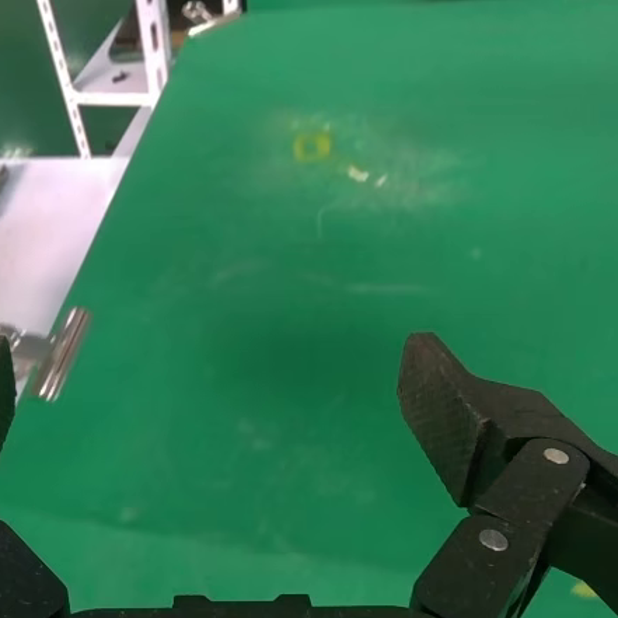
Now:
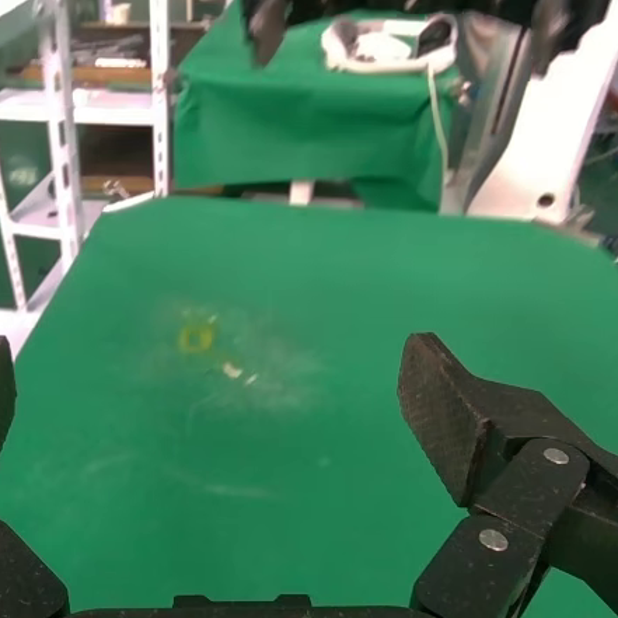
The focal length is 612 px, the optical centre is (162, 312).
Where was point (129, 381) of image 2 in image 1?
[245, 194]
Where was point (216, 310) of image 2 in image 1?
[330, 117]
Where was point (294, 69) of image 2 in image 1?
out of view
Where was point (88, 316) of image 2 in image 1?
[190, 136]
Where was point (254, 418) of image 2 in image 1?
[390, 217]
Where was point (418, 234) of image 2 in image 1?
[558, 16]
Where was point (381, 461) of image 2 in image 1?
[544, 249]
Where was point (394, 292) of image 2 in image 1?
[536, 78]
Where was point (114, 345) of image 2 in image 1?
[222, 161]
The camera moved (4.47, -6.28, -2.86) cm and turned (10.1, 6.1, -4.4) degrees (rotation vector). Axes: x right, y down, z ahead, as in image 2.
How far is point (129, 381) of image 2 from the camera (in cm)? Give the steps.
Match in image 1: (245, 194)
Lens distortion: small
Without the rotation = (245, 194) rotated by (-10.1, -6.1, 4.4) degrees = (183, 308)
Shift in y = 308 - 381 = -73 px
Pixels from centre = 308 - 312 = -4 px
Depth = (focal length * move down - pixels from centre * move ahead) / shift = (612 * (-6.28) - (-4) * (-2.86)) / (-73) = (-3843.36 - 11.44) / (-73) = -3854.8 / (-73) = 52.8 cm
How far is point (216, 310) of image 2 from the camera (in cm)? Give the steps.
Match in image 1: (330, 117)
Lens distortion: small
Without the rotation = (330, 117) rotated by (-10.1, -6.1, 4.4) degrees = (266, 244)
Shift in y = 244 - 310 = -66 px
Pixels from centre = 244 - 312 = -68 px
Depth = (focal length * move down - pixels from centre * move ahead) / shift = (612 * (-6.28) - (-68) * (-2.86)) / (-66) = (-3843.36 - 194.48) / (-66) = -4037.84 / (-66) = 61.2 cm
